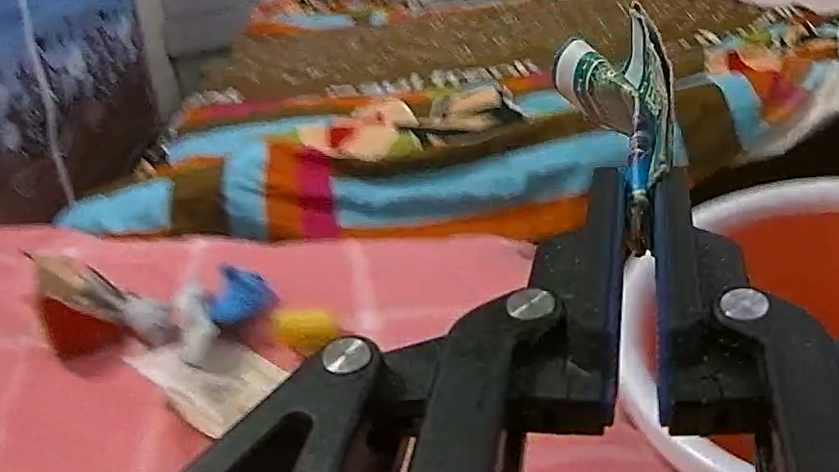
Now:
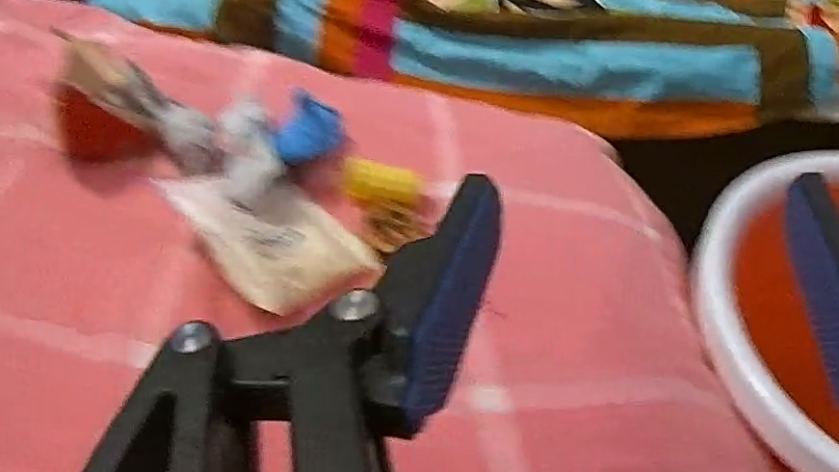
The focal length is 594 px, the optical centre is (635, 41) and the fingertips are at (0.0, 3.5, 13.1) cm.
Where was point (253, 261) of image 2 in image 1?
[209, 406]
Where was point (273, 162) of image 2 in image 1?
[209, 326]
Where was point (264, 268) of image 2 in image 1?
[218, 410]
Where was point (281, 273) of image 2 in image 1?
[230, 411]
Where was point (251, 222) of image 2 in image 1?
[204, 377]
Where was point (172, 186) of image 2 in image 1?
[141, 361]
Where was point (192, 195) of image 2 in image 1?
[157, 365]
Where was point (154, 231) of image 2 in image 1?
[132, 399]
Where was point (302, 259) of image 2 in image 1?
[246, 398]
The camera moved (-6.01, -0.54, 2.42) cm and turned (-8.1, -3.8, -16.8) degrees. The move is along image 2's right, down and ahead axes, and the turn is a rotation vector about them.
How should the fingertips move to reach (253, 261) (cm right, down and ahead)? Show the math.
In image 1: (209, 406)
Lens distortion: too large to triangulate
Depth ≈ 14.8 cm
Right of the camera ≈ -11.9 cm
Down from the camera ≈ 6.9 cm
From the fingertips = (right, down, depth) − fingertips = (-11.9, 6.9, 14.8) − (0.0, 3.5, 13.1) = (-11.9, 3.4, 1.7) cm
Between the fingers? no
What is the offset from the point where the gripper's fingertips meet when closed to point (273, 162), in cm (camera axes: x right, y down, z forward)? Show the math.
In image 1: (209, 326)
Lens distortion: too large to triangulate
Depth ≈ 17.8 cm
Right of the camera ≈ -12.8 cm
Down from the camera ≈ 4.3 cm
From the fingertips = (right, down, depth) − fingertips = (-12.8, 4.3, 17.8) − (0.0, 3.5, 13.1) = (-12.8, 0.8, 4.7) cm
Between the fingers? no
